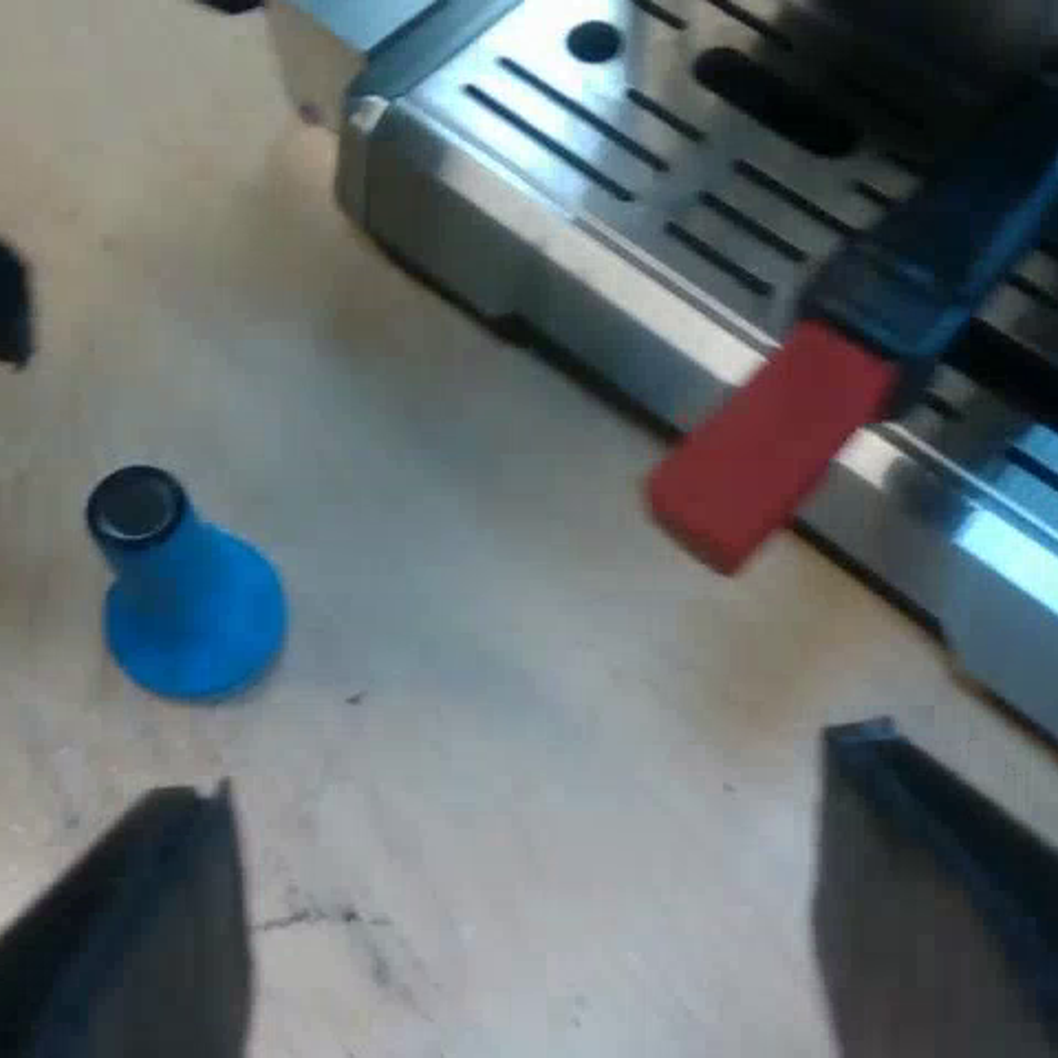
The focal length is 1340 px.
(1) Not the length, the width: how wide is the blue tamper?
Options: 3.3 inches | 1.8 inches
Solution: 1.8 inches
